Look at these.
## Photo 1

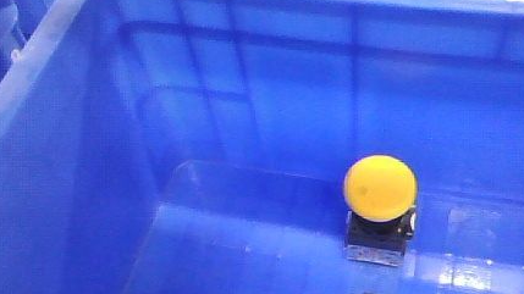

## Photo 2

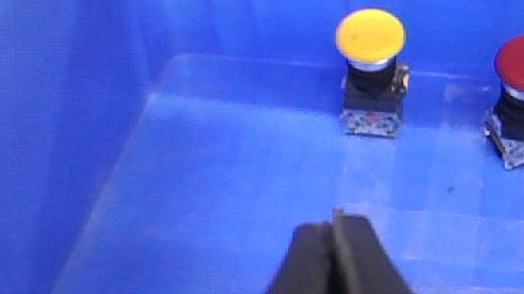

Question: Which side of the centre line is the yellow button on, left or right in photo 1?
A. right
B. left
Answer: A

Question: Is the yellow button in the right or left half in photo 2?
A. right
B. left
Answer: A

